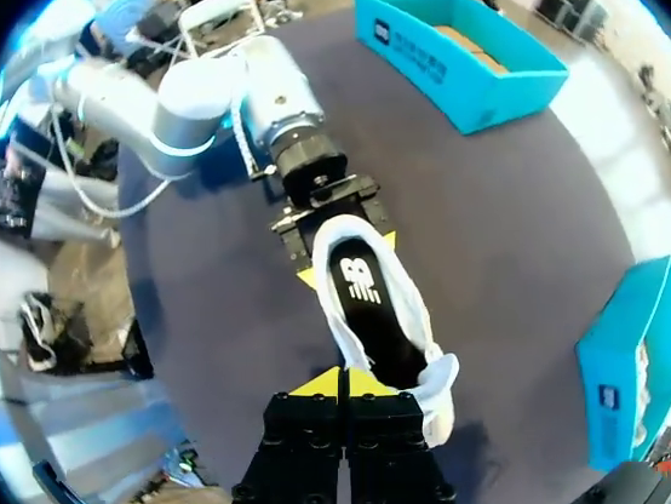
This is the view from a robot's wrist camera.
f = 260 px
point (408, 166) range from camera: 35.5 centimeters
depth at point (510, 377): 27.1 centimeters
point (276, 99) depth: 25.8 centimeters
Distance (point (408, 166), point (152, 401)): 84.6 centimeters
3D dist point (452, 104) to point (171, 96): 40.2 centimeters
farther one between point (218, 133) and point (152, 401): point (152, 401)
